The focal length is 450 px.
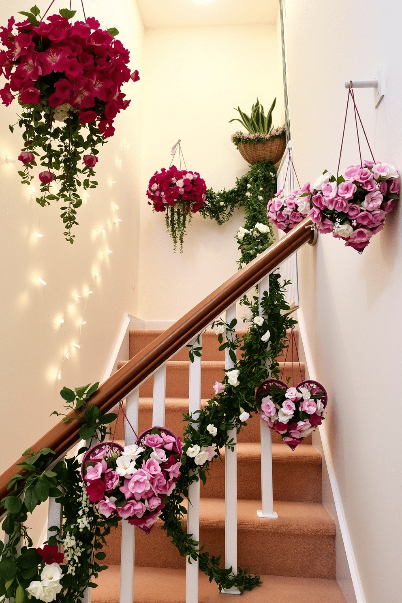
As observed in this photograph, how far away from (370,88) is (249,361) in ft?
3.26

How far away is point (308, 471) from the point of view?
1.98 m

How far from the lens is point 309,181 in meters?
2.47

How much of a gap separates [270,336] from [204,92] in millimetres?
3452

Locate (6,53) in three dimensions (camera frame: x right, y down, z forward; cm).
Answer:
(-52, -66, 121)

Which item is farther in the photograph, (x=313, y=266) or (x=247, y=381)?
(x=313, y=266)

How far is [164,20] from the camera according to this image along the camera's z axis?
4457mm

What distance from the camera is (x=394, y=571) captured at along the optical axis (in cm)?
117

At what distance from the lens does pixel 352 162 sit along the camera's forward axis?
1593 mm

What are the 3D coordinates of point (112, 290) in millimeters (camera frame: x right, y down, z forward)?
(-651, -82, 3318)

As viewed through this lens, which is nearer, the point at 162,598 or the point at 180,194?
the point at 162,598

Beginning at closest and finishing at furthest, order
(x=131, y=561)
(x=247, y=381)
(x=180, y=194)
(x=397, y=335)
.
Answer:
(x=397, y=335) → (x=131, y=561) → (x=247, y=381) → (x=180, y=194)

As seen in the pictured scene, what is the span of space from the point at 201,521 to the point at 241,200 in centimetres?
290

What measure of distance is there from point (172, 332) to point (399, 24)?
41.8 inches

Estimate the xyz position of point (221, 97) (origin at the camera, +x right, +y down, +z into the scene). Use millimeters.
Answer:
(194, -1977, 4363)

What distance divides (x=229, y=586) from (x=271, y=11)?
4.70m

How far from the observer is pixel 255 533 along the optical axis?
1.72 metres

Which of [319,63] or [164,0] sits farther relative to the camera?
[164,0]

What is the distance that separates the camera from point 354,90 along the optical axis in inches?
62.6

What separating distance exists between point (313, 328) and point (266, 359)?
0.74 meters

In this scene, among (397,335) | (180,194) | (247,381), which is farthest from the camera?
(180,194)

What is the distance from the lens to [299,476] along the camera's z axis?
6.50 ft

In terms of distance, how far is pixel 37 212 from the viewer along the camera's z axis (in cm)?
217
